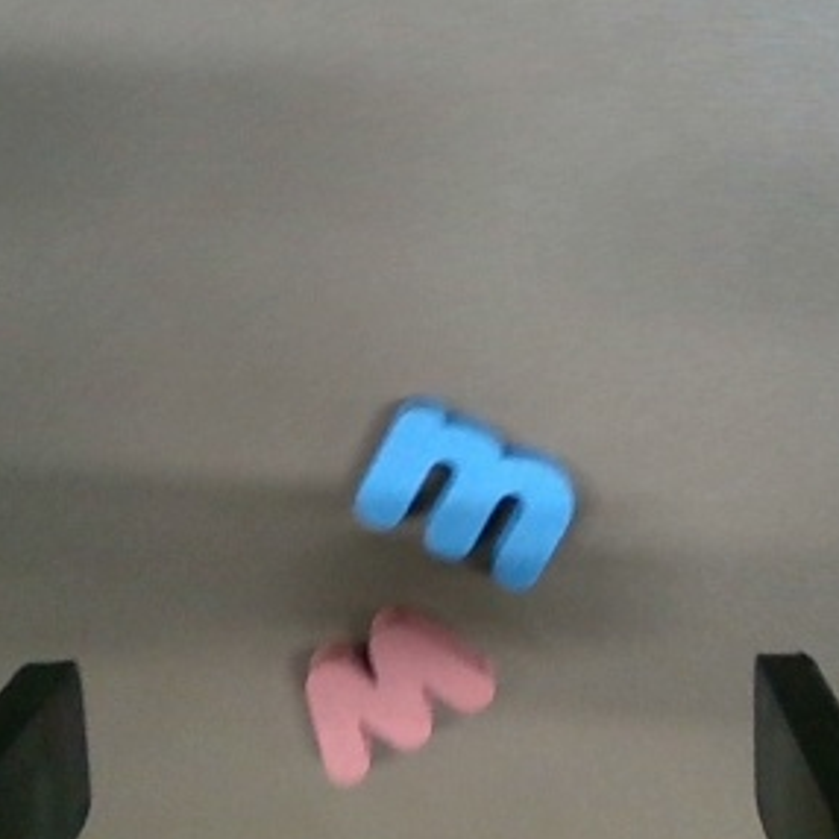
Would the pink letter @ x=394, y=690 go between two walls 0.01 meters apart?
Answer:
no
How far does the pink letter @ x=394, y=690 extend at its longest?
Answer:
Roughly 3.3 centimeters at its longest.
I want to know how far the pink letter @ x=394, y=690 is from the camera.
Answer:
I'd say 21.1 centimeters.
